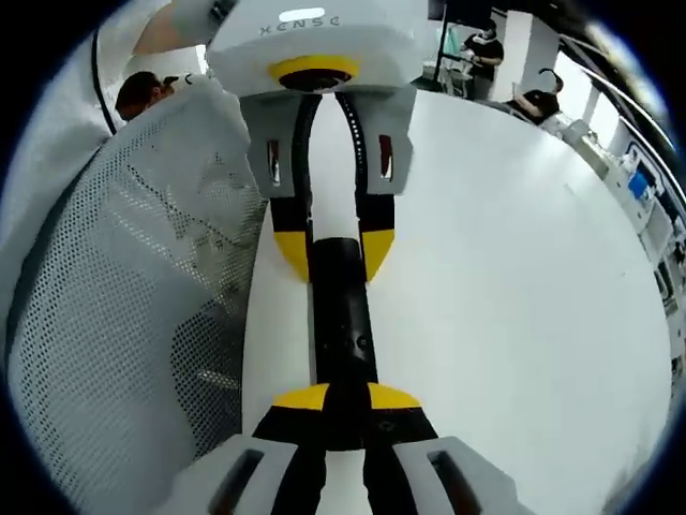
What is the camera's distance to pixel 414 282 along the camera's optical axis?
6.74 inches

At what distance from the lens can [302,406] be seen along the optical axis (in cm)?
8.2

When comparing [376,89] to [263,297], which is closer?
[376,89]

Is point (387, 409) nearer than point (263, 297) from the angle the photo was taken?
Yes

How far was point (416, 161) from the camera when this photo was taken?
258 millimetres

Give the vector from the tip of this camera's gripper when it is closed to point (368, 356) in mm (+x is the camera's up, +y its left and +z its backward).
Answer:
(4, -4, -11)

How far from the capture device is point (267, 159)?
0.373 feet

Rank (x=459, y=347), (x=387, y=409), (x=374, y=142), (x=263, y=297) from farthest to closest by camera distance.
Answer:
1. (x=263, y=297)
2. (x=459, y=347)
3. (x=374, y=142)
4. (x=387, y=409)

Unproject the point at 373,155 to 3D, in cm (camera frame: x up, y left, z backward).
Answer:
(6.8, -1.6, -11.3)

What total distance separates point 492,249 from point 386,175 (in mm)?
141

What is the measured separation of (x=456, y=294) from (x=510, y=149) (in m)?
0.403

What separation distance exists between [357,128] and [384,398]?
0.137 m

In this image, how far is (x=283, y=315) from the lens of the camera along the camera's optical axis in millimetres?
159

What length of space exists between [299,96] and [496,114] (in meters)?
0.775

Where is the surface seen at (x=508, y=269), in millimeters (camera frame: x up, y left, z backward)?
(6, -156, -176)

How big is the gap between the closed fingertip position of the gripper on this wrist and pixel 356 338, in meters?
0.022

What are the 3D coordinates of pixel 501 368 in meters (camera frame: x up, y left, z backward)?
(-0.070, -0.119, -0.132)

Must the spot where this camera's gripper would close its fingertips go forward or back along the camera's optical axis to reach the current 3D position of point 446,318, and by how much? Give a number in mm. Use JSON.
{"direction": "forward", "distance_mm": 28}

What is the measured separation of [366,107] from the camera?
0.092 metres

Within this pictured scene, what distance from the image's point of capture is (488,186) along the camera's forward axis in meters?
0.239

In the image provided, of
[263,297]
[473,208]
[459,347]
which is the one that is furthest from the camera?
[473,208]

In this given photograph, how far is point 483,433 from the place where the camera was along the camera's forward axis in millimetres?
108

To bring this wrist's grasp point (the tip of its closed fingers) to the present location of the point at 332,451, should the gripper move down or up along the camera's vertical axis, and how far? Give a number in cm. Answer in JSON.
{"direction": "down", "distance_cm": 4.9}

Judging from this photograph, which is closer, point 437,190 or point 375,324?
point 375,324

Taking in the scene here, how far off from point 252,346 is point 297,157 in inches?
5.07

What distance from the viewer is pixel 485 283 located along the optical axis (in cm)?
16.9

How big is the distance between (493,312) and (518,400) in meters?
0.078
